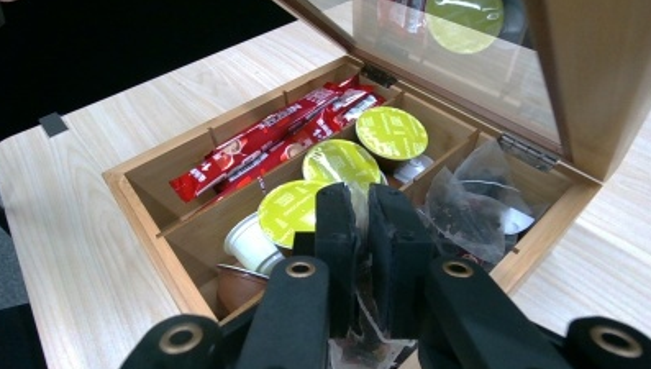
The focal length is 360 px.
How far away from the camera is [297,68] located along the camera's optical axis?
47.0 centimetres

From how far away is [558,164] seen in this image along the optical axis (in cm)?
21.9

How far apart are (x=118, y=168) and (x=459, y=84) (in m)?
0.240

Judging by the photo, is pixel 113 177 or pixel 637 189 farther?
pixel 637 189

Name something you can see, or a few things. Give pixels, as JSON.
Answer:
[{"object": "clear tea sachet", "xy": [364, 343]}]

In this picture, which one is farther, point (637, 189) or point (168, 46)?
point (168, 46)

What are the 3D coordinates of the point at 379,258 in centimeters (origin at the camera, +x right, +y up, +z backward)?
(1.2, -1.7, -8.2)

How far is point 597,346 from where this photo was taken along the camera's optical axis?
0.052 m

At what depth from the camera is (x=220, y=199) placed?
0.240m

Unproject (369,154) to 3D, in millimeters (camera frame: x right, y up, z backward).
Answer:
(31, 21, -251)

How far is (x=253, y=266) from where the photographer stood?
0.224m

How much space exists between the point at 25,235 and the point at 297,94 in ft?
0.868

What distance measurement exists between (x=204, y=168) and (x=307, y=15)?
13.7 centimetres

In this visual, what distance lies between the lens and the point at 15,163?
37.2 centimetres

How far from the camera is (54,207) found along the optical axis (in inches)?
12.82

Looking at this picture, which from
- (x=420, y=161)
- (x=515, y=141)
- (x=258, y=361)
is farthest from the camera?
(x=420, y=161)

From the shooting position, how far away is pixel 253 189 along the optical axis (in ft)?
0.760

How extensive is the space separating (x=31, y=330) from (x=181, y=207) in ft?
0.621
